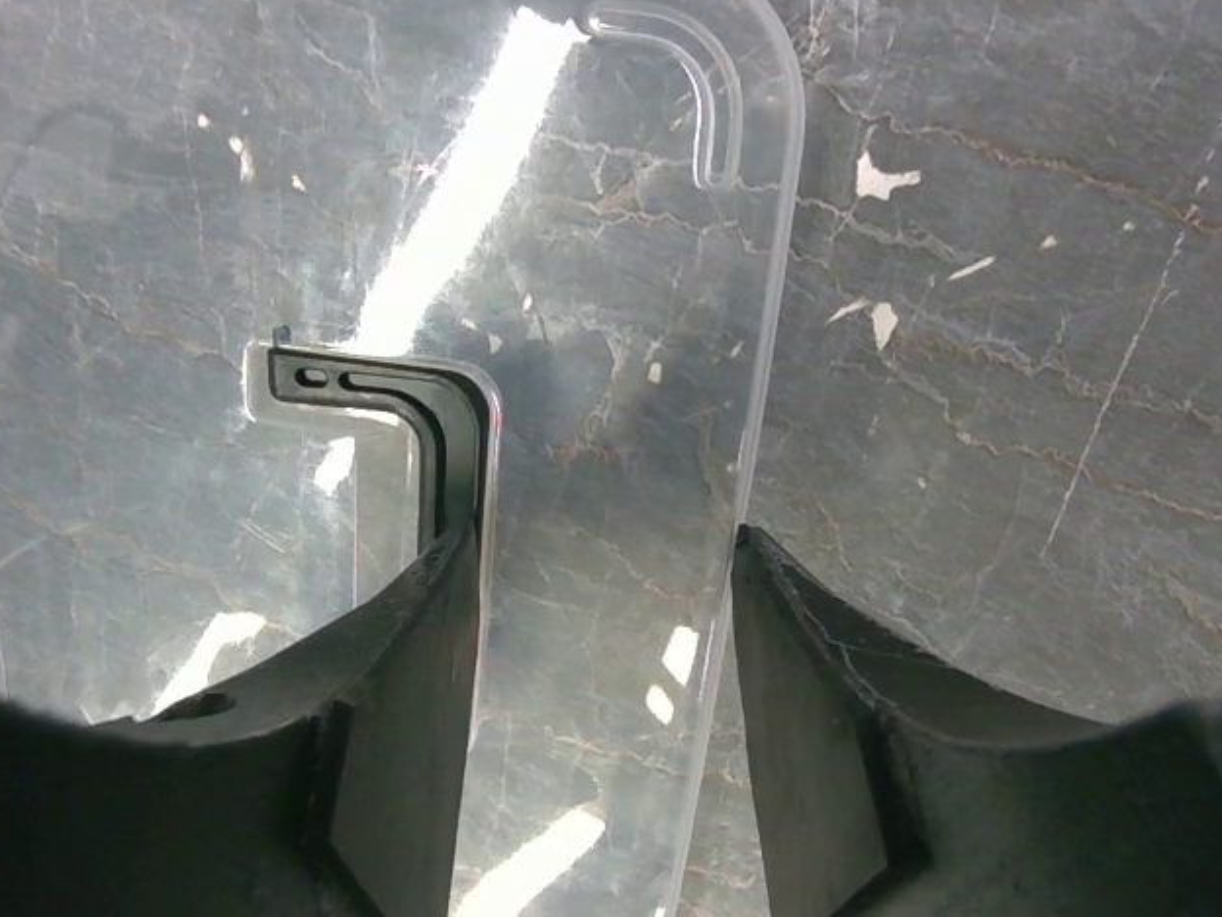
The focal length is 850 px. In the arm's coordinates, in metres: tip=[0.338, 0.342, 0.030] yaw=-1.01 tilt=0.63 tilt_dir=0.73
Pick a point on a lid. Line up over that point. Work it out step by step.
Lid: pixel (427, 167)
Going straight down, the gripper lands at: (621, 505)
Error right in the picture ≈ -0.036 m
Error up in the picture ≈ 0.064 m
Picture right, in the arm's axes = (cos(yaw), sin(yaw)) = (cos(-1.01), sin(-1.01)) = (0.532, -0.847)
Picture up, in the arm's axes = (-sin(yaw), cos(yaw)) = (0.847, 0.532)
Move = error right · picture right + error up · picture up = -0.036 · (0.532, -0.847) + 0.064 · (0.847, 0.532) = (0.035, 0.065) m
Target = tip + move = (0.338, 0.342) + (0.035, 0.065) = (0.373, 0.407) m
Distance to move = √(0.035² + 0.065²) = 0.074 m
Lined up to begin with (within 0.02 m)? 0.074 ≥ 0.02, so no
